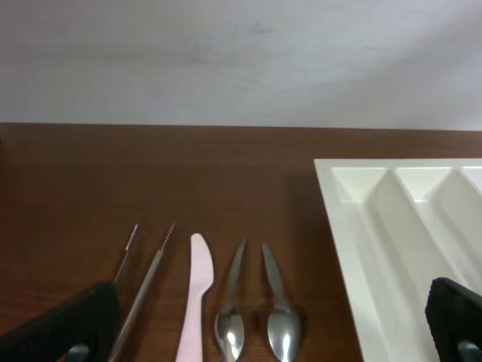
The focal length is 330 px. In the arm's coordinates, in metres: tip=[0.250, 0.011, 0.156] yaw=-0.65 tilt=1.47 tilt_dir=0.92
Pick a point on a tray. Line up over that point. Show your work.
Tray: pixel (423, 229)
Going straight down, the gripper lands: below the image
Gap right in the image ~ 0.144 m
Gap up in the image ~ 0.180 m
Image right, in the arm's axes = (cos(yaw), sin(yaw)) = (cos(-0.65), sin(-0.65)) = (0.796, -0.605)
Image up, in the arm's axes = (-sin(yaw), cos(yaw)) = (0.605, 0.796)
Move = gap right * image right + gap up * image up = 0.144 * (0.796, -0.605) + 0.180 * (0.605, 0.796) = (0.224, 0.056) m
New position = tip + move = (0.250, 0.011) + (0.224, 0.056) = (0.474, 0.067) m
Distance to move = sqrt(0.224**2 + 0.056**2) = 0.231 m
Lined up to begin with (within 0.02 m)? 0.231 >= 0.02, so no
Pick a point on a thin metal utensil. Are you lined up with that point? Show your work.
Thin metal utensil: pixel (136, 311)
Going straight down, the gripper lands: below the image
Gap right in the image ~ -0.118 m
Gap up in the image ~ 0.114 m
Image right, in the arm's axes = (cos(yaw), sin(yaw)) = (cos(-0.65), sin(-0.65)) = (0.796, -0.605)
Image up, in the arm's axes = (-sin(yaw), cos(yaw)) = (0.605, 0.796)
Move = gap right * image right + gap up * image up = -0.118 * (0.796, -0.605) + 0.114 * (0.605, 0.796) = (-0.025, 0.162) m
New position = tip + move = (0.250, 0.011) + (-0.025, 0.162) = (0.225, 0.173) m
Distance to move = sqrt((-0.025)**2 + 0.162**2) = 0.164 m
Lined up (within 0.02 m)? 0.164 >= 0.02, so no
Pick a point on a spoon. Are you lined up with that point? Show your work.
Spoon: pixel (285, 326)
Going straight down, the gripper lands: below the image
Gap right in the image ~ 0.011 m
Gap up in the image ~ 0.093 m
Image right, in the arm's axes = (cos(yaw), sin(yaw)) = (cos(-0.65), sin(-0.65)) = (0.796, -0.605)
Image up, in the arm's axes = (-sin(yaw), cos(yaw)) = (0.605, 0.796)
Move = gap right * image right + gap up * image up = 0.011 * (0.796, -0.605) + 0.093 * (0.605, 0.796) = (0.065, 0.067) m
New position = tip + move = (0.250, 0.011) + (0.065, 0.067) = (0.315, 0.078) m
Distance to move = sqrt(0.065**2 + 0.067**2) = 0.093 m
Lined up (within 0.02 m)? 0.093 >= 0.02, so no
